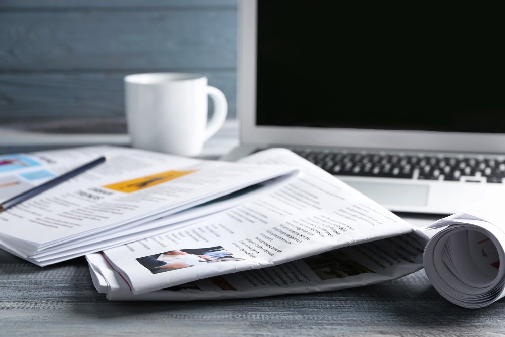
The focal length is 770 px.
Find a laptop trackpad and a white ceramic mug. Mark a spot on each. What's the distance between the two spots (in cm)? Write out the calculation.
Laptop trackpad: at (393, 192), depth: about 74.2 cm
White ceramic mug: at (171, 112), depth: about 92.1 cm
Offset across the image: about 24.8 cm
Depth offset = 92.1 - 74.2 = 17.9 cm
Distance = sqrt(offset across the image^2 + depth offset^2) = sqrt(24.8^2 + 17.9^2) = 30.6 cm
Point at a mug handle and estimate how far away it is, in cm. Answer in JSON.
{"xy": [217, 111], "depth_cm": 99.7}
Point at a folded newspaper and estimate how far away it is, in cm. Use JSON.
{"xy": [268, 245], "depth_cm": 60.6}
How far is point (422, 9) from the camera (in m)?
0.854
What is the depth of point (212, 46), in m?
1.209
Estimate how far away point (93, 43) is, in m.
1.191
